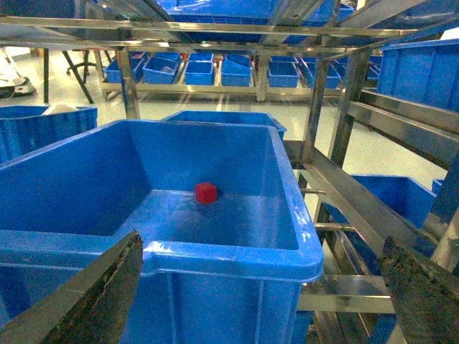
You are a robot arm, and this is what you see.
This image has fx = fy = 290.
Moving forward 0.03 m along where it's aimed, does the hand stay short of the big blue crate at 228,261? yes
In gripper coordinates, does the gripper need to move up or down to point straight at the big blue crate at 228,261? down
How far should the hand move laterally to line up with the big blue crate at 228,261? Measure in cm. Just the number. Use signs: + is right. -1.6
